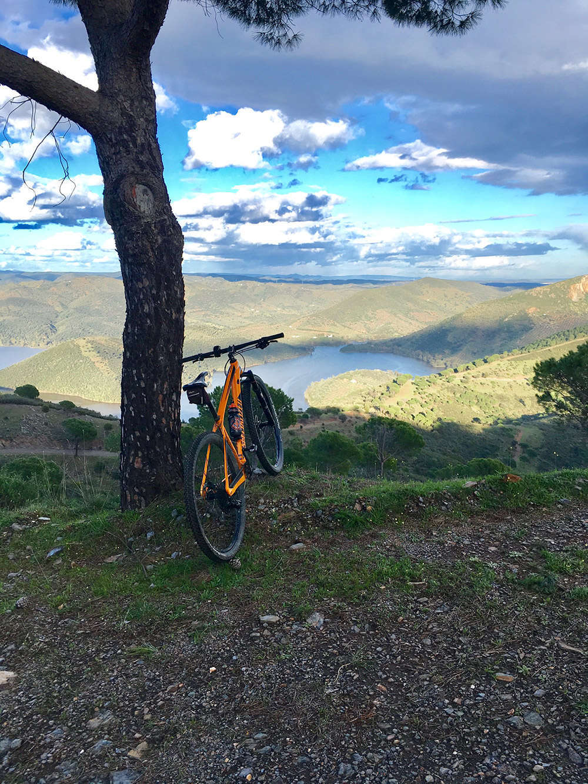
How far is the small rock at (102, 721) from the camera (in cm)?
250.8
